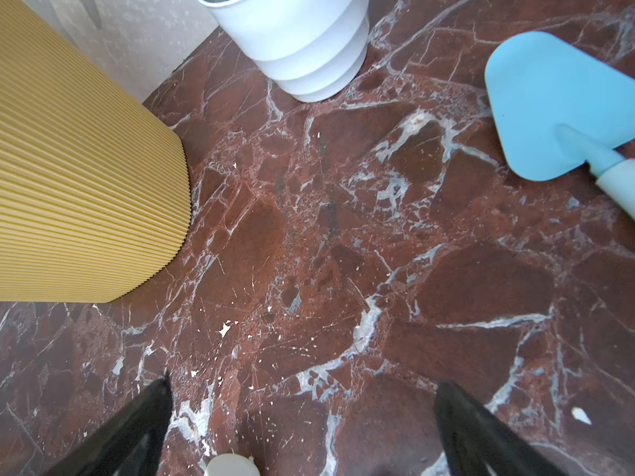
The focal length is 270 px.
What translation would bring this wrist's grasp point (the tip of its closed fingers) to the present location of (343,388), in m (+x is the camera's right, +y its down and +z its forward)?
(0.025, 0.049, 0.099)

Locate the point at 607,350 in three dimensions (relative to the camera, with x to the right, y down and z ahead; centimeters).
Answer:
(14.9, 5.4, 14.9)

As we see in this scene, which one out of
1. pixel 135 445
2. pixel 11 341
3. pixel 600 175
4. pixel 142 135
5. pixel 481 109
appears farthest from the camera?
pixel 11 341

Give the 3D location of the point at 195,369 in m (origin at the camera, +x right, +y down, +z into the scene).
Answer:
(-0.116, 0.117, 0.246)

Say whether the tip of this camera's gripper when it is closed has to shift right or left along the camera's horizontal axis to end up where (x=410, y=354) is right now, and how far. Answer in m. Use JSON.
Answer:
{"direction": "right", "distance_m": 0.069}

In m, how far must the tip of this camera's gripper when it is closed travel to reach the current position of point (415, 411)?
0.116

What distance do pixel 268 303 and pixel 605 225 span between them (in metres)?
0.225

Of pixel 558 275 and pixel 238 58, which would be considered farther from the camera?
pixel 238 58

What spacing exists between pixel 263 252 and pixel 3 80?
20.9 cm

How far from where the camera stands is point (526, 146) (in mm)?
181

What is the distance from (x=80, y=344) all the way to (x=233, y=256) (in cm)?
25.9

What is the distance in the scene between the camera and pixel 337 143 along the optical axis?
250 mm

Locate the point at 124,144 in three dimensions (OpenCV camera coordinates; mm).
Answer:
(-183, -83, 242)

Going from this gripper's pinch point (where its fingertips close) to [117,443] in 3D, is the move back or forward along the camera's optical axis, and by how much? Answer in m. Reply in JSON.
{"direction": "back", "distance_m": 0.030}

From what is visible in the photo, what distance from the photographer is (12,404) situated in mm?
356

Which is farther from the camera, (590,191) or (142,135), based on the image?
(142,135)

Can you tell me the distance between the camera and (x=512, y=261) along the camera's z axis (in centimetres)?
17.5

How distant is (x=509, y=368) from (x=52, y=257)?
33.9 cm

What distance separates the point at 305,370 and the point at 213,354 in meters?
0.095

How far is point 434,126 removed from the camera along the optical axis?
21.8cm

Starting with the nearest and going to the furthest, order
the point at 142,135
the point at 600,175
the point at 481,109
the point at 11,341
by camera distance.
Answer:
the point at 600,175
the point at 481,109
the point at 142,135
the point at 11,341

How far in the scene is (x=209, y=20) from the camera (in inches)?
15.55

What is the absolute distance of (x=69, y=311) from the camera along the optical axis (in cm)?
35.7

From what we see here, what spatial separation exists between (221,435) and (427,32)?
36.9cm

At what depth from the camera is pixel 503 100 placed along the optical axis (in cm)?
18.6

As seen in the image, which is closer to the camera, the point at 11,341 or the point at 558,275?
the point at 558,275

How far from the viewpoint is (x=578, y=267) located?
0.162 metres
